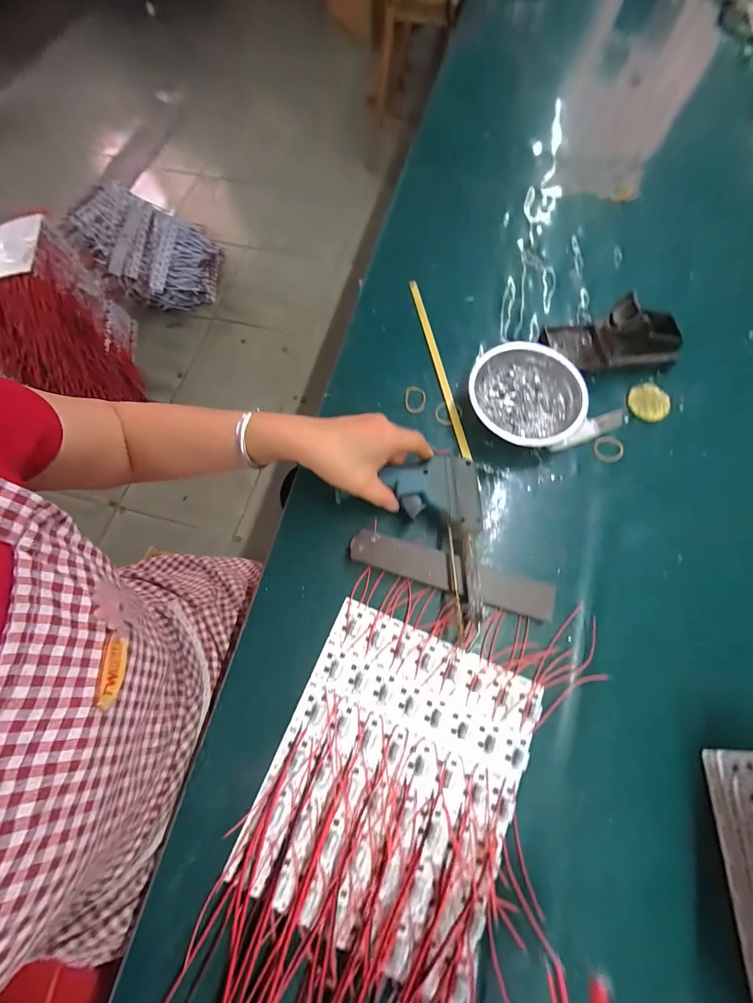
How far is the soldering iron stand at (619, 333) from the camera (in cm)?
42.4
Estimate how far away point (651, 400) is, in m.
0.423
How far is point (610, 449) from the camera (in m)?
0.407
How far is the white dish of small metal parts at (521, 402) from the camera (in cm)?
40.9
